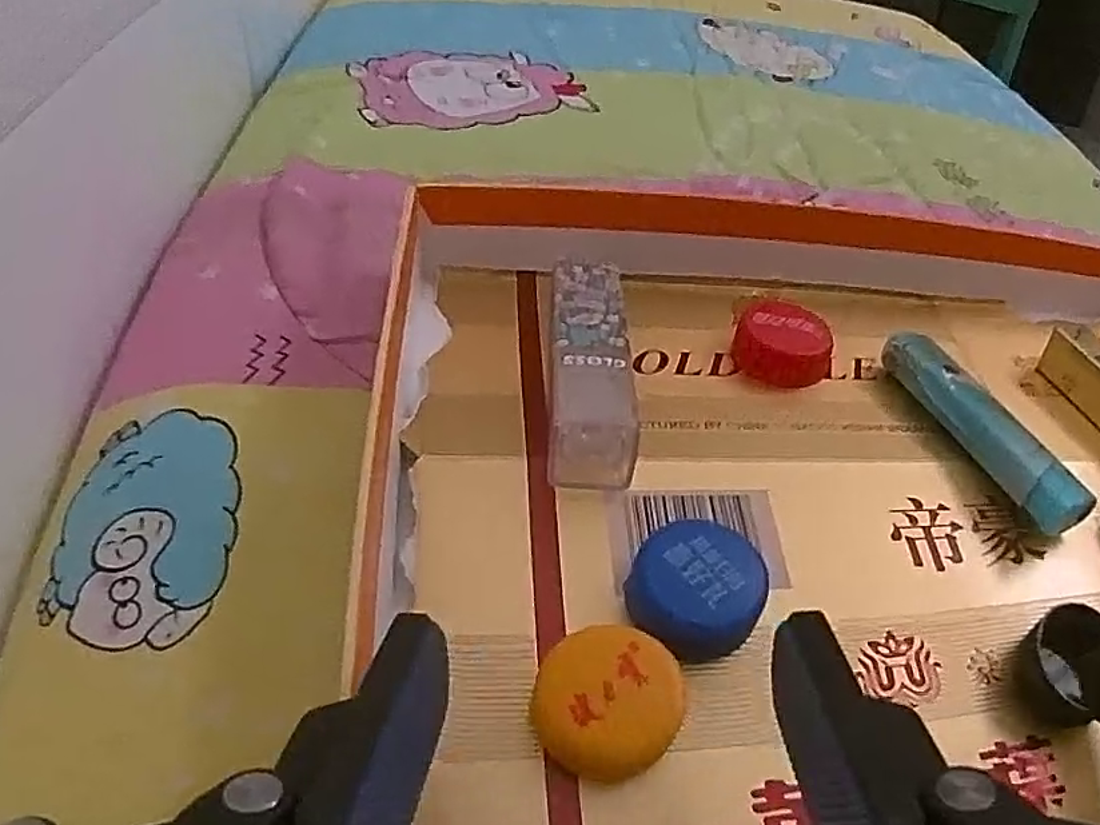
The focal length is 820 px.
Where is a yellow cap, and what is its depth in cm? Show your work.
Pixel: (609, 700)
Edges: (553, 647), (661, 755)
Apparent span = sqrt((661 - 553)^2 + (755 - 647)^2) = 153 px
Physical span ≈ 3.0 cm
Depth = focal length * physical span / apparent span = 820 * 3.0 / 153 = 16.1 cm
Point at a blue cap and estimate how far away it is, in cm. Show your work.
Pixel: (696, 590)
Edges: (642, 543), (751, 629)
Apparent span = sqrt((751 - 642)^2 + (629 - 543)^2) = 139 px
Physical span ≈ 2.9 cm
Depth = focal length * physical span / apparent span = 820 * 2.9 / 139 = 17.1 cm
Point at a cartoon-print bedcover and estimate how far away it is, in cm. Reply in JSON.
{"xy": [493, 90], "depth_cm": 38.3}
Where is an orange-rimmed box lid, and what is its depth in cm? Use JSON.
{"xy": [760, 216], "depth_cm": 26.1}
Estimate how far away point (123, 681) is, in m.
0.149
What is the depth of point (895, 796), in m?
0.076
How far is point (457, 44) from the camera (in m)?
0.430
